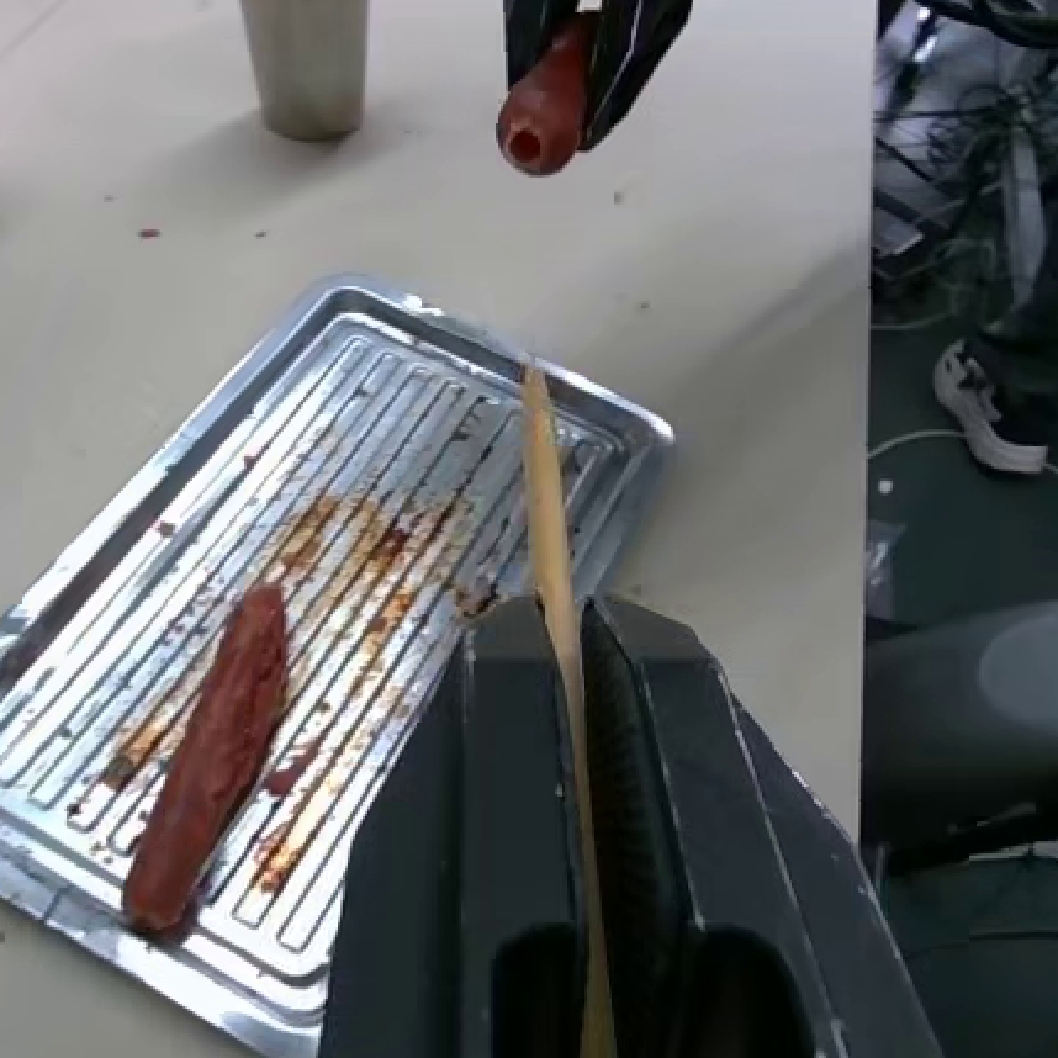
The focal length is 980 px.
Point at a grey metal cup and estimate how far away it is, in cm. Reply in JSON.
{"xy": [307, 20], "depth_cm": 40.3}
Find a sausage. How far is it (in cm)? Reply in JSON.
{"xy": [213, 768], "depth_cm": 24.6}
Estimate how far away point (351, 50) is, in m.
0.420
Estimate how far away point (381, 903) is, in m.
0.063
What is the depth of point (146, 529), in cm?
30.8
